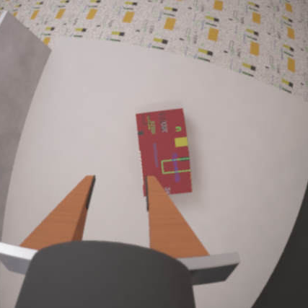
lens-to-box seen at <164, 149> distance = 430 millimetres
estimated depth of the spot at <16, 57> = 482 millimetres
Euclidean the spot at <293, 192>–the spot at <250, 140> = 183 millimetres
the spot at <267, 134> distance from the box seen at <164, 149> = 259 millimetres
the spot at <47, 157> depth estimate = 483 millimetres
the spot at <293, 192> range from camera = 438 millimetres
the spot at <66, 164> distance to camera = 478 millimetres
